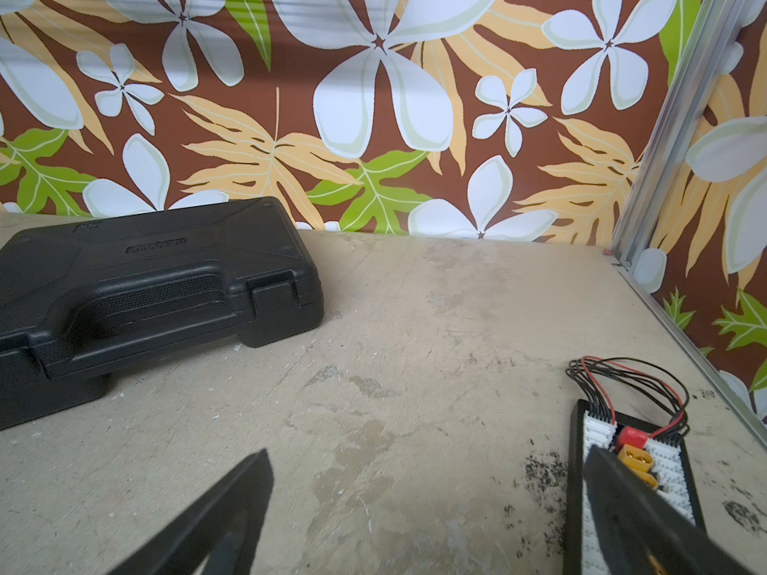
### How far away along the pointing direction is the small connector board located at (673, 474) from the gripper fingertips?
(A) 0.031 meters
(B) 0.014 meters
(C) 0.065 meters
C

### Does the small connector board located at (673, 474) sit on the left-hand side of the gripper in this picture?
(A) Yes
(B) No
B

### Which direction along the image's vertical axis must the gripper shift to point at the small connector board located at (673, 474)?
(A) up
(B) down
B

